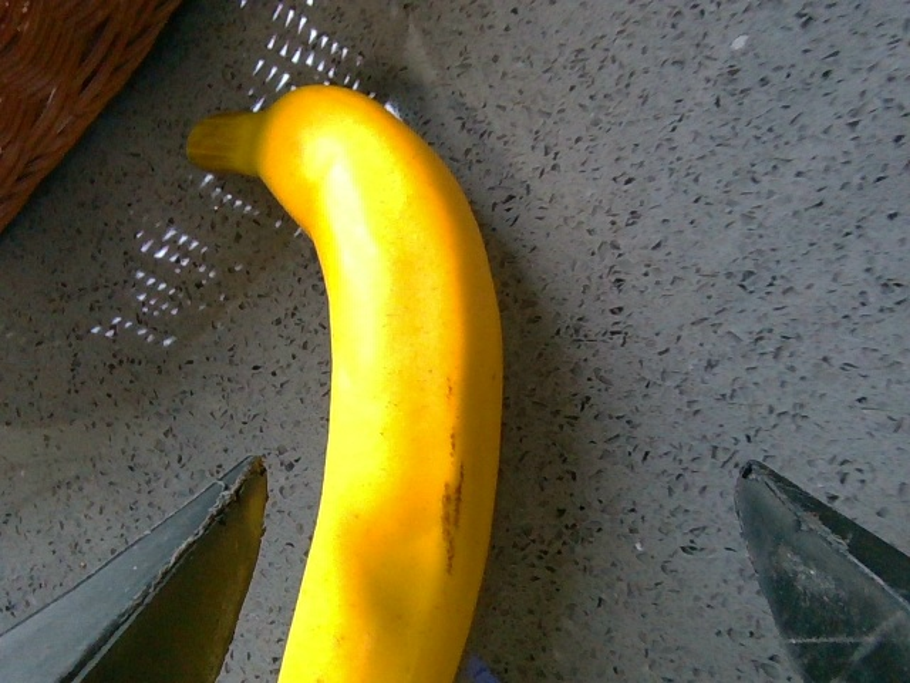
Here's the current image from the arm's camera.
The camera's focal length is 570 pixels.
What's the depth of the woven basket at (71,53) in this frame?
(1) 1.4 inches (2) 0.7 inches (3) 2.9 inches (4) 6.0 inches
(4)
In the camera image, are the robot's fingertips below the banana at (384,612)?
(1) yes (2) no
(2)
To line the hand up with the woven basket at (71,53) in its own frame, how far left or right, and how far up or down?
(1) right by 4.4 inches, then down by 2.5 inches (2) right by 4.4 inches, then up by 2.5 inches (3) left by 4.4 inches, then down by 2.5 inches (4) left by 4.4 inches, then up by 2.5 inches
(4)
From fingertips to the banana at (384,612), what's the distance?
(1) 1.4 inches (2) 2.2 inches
(1)
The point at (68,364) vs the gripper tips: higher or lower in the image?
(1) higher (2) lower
(1)
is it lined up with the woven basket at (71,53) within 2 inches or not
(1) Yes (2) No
(2)
